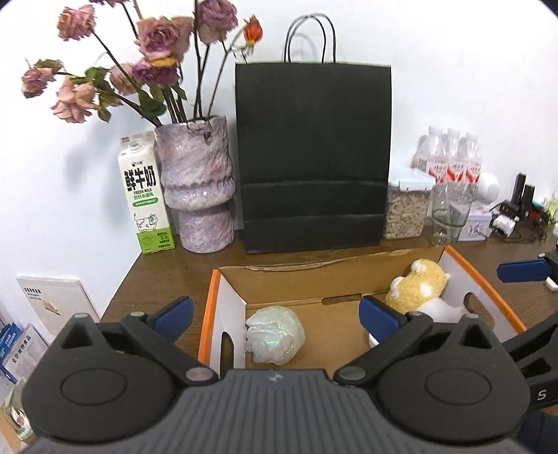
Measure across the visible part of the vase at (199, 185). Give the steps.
Physical size ≈ 12.5 cm
Edges: (164, 191), (234, 181)
Size in the image = √((234 - 164)² + (191 - 181)²) = 71 px
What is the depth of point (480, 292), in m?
0.25
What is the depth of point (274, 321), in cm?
25.2
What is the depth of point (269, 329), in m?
0.24
